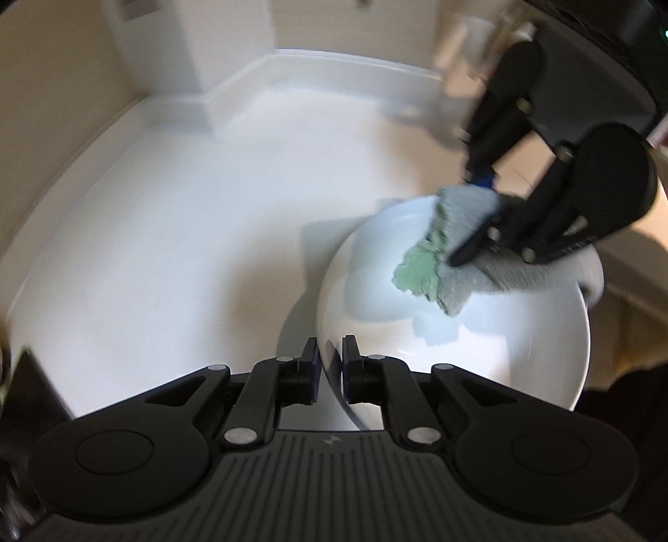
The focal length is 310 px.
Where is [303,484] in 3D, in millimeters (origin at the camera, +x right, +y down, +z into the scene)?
(-5, 37, 47)

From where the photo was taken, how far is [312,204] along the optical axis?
0.363 m

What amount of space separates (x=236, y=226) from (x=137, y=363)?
7.70 inches

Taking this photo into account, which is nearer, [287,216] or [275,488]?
[275,488]

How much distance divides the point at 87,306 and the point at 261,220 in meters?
0.262

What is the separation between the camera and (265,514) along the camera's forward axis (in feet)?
0.130

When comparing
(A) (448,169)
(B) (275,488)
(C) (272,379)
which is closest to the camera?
(B) (275,488)

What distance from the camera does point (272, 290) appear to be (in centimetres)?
31.2

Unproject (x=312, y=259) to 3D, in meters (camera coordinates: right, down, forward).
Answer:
(-0.020, -0.019, 0.327)

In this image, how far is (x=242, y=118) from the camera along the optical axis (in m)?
0.465

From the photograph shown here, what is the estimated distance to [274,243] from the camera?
339 millimetres

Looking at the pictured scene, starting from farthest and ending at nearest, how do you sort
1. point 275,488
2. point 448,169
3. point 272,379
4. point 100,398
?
point 448,169, point 100,398, point 272,379, point 275,488

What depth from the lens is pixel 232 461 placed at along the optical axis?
0.167 feet

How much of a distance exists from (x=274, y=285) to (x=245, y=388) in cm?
23.5

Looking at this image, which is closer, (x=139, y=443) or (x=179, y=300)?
(x=139, y=443)

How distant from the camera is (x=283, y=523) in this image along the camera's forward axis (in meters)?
0.038

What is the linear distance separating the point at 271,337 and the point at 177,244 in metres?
0.174

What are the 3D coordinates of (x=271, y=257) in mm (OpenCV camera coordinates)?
(-64, -22, 331)

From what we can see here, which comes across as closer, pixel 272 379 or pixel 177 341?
pixel 272 379

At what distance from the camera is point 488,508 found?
0.038 metres

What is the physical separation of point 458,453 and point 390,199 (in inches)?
13.29

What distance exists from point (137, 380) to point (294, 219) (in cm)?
25.3

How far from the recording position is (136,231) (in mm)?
365
